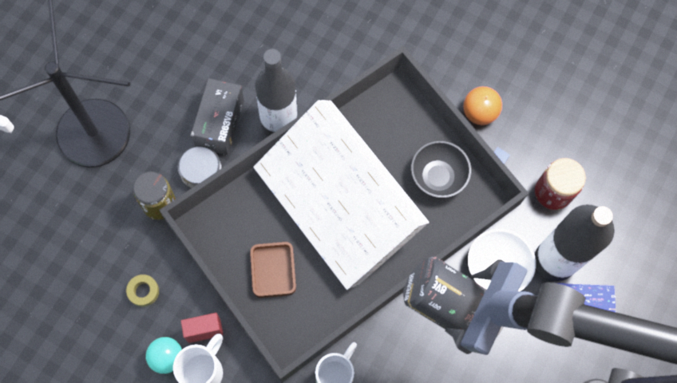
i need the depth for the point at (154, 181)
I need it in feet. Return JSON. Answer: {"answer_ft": 6}
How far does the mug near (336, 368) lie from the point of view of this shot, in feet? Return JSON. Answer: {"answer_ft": 6}
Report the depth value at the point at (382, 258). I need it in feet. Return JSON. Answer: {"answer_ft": 5}
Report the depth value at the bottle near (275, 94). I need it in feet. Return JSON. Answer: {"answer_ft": 5}
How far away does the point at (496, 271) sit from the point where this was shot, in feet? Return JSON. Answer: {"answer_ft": 4}
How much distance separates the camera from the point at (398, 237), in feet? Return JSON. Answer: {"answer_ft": 5}
